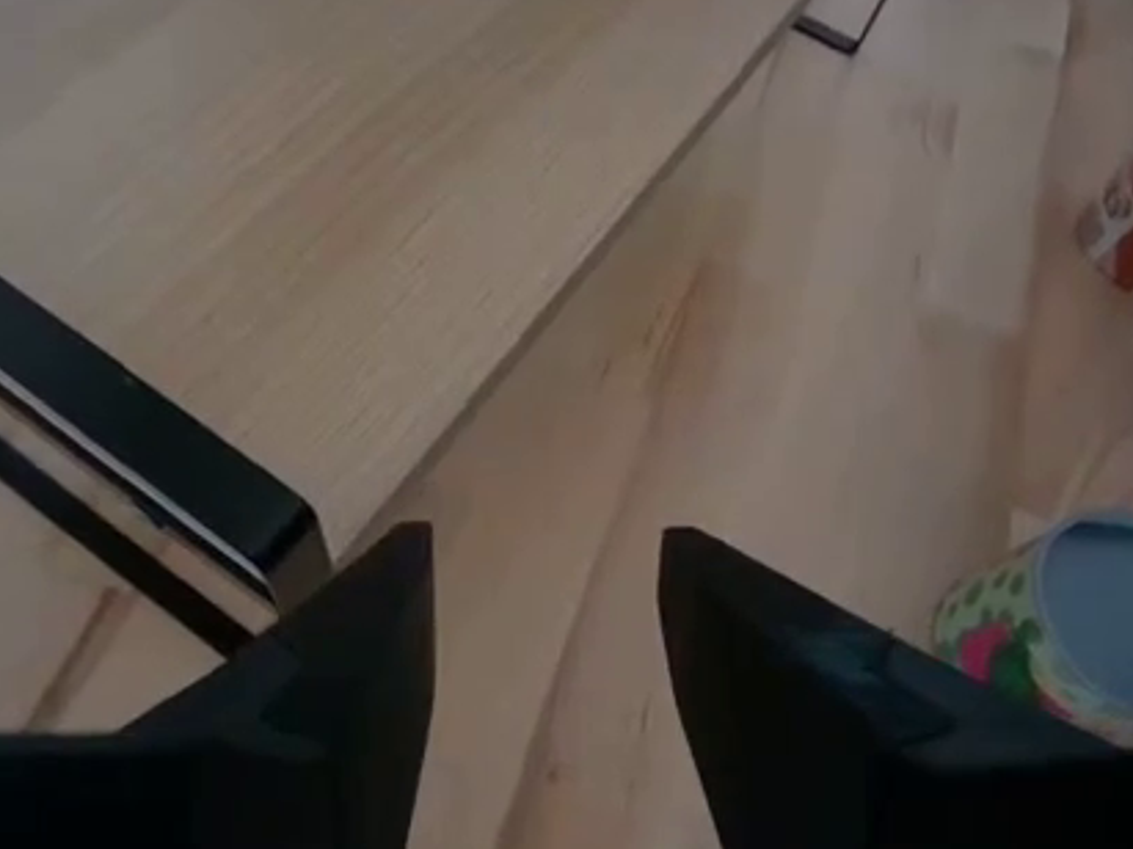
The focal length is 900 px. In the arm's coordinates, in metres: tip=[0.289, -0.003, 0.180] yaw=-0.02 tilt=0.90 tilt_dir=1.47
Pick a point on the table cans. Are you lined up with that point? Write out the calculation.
Table cans: pixel (1112, 618)
Spot straight below the gripper: (461, 810)
Gap right in the picture ≈ 0.188 m
Gap up in the picture ≈ 0.046 m
Picture right, in the arm's axes = (cos(yaw), sin(yaw)) = (cos(-0.02), sin(-0.02)) = (1.000, -0.020)
Picture up, in the arm's axes = (-sin(yaw), cos(yaw)) = (0.020, 1.000)
Move = gap right * picture right + gap up * picture up = 0.188 * (1.000, -0.020) + 0.046 * (0.020, 1.000) = (0.189, 0.042) m
Target = tip + move = (0.289, -0.003) + (0.189, 0.042) = (0.478, 0.039) m
Length of the move = sqrt(0.189^2 + 0.042^2) = 0.194 m
Lined up (within 0.02 m)? 0.194 >= 0.02, so no
